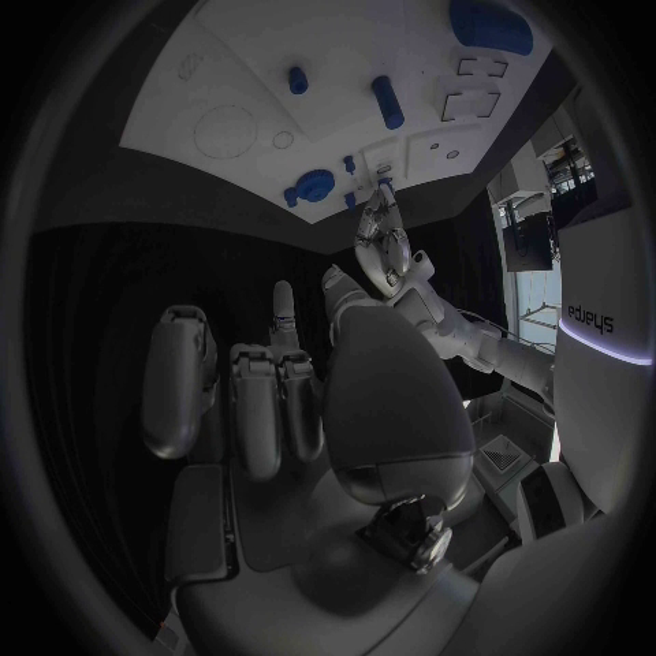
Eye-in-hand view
Measured from the camera, the closer of pixel (x=342, y=248) and pixel (x=233, y=211) is pixel (x=233, y=211).
In camera coordinates, pixel (x=257, y=163) has a depth of 180 millimetres.
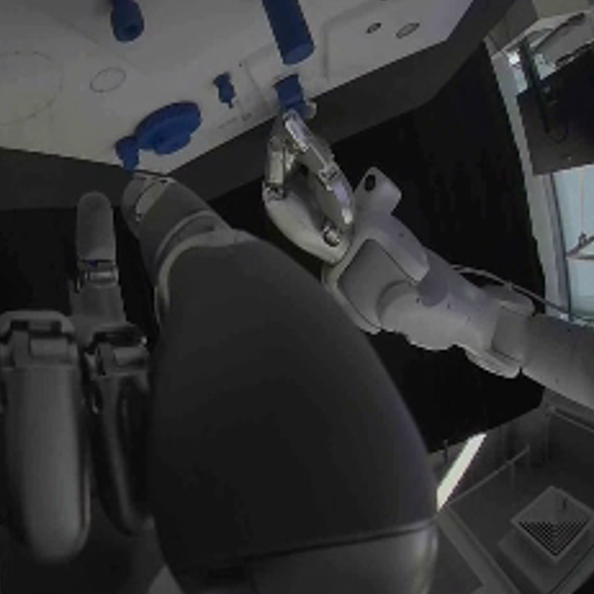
Measured from the camera, the closer of pixel (x=335, y=86) and pixel (x=464, y=392) is pixel (x=335, y=86).
In camera coordinates, pixel (x=340, y=81) has a depth of 371 millimetres.
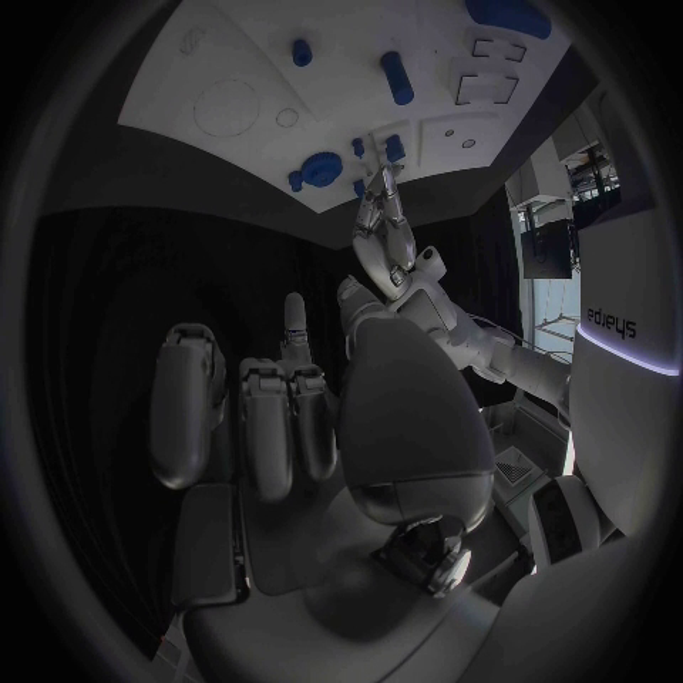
Measured from the camera, the closer of pixel (x=355, y=195) and pixel (x=306, y=154) is pixel (x=306, y=154).
In camera coordinates, pixel (x=336, y=152) has a depth of 218 millimetres.
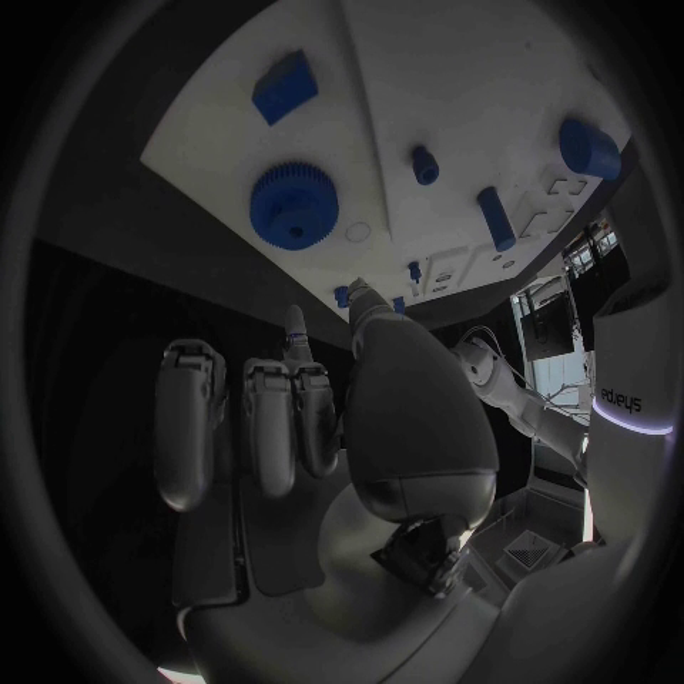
Measured from the camera, the closer of pixel (x=413, y=301) and pixel (x=217, y=255) is pixel (x=217, y=255).
In camera coordinates, pixel (x=468, y=254) has a depth of 199 millimetres.
